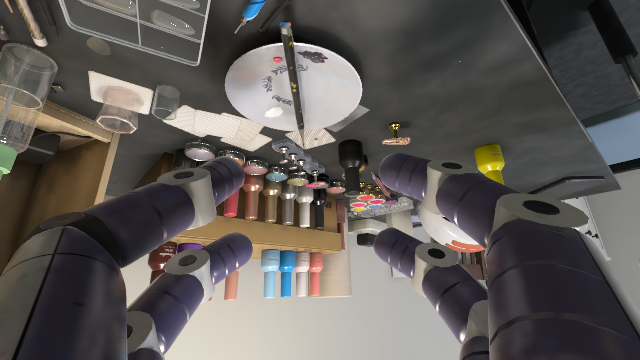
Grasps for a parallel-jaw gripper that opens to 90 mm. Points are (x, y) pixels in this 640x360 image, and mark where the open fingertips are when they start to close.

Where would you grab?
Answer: [[281, 87], [312, 86]]

